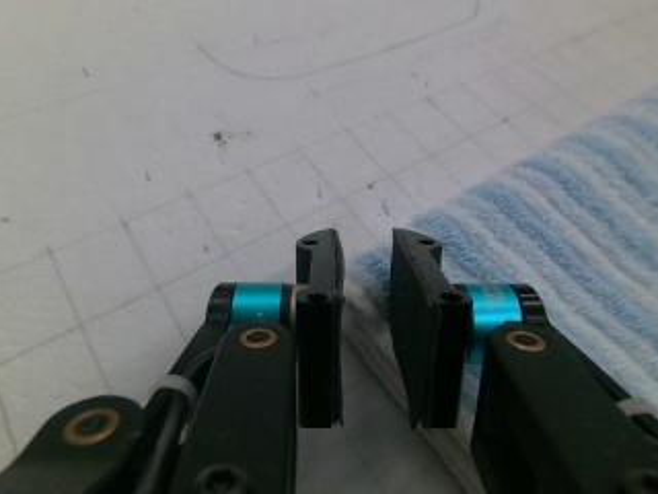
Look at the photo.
how far pixel x=562, y=19 from pixel x=332, y=38
a: 62 mm
b: 42 mm
c: 131 mm
d: 90 mm
Answer:
c
Where along the depth axis is pixel x=332, y=38, counting from the camera?
a: 188 mm
b: 117 mm
c: 492 mm
d: 304 mm
Answer:
a
Find the depth of pixel x=210, y=87.
a: 160 mm
b: 84 mm
Answer:
a
please estimate depth for pixel x=562, y=19
a: 232 mm
b: 57 mm
c: 115 mm
Answer:
a
how far pixel x=210, y=87 from pixel x=147, y=138
a: 8 mm
b: 33 mm
c: 16 mm
Answer:
b
